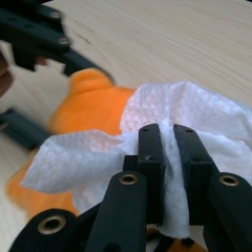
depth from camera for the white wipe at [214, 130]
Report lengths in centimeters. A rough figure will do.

12 cm

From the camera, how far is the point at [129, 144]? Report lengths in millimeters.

111 mm

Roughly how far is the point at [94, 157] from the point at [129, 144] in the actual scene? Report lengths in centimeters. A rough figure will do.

2 cm

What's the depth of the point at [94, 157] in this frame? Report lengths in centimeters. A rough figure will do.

10 cm

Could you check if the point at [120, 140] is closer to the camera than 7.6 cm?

No

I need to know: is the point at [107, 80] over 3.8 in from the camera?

Yes

